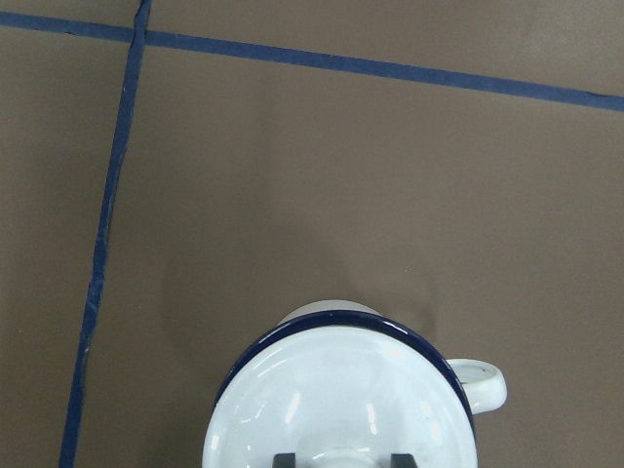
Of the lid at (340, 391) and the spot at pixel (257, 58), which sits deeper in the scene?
spot at pixel (257, 58)
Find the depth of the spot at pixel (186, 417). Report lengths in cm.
28.9
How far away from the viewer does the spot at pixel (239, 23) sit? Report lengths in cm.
29.7
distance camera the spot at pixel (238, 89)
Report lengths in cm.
29.5
